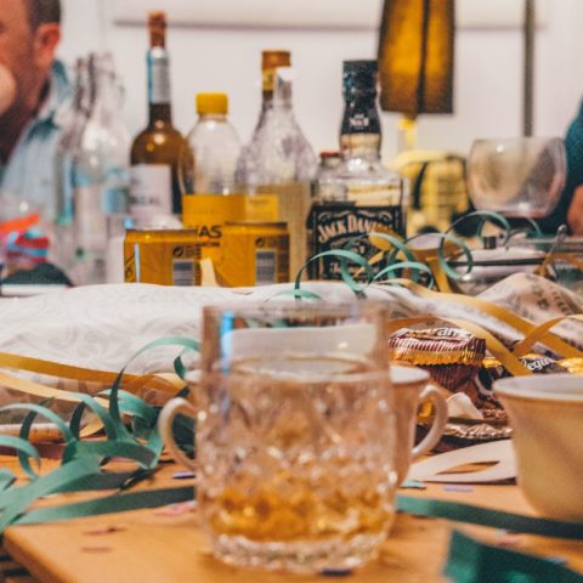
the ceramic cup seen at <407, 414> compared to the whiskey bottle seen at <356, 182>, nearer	ceramic cup
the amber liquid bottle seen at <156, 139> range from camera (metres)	1.88
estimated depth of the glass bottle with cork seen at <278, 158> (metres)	1.66
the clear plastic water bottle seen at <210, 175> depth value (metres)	1.76
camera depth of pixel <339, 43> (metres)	2.10
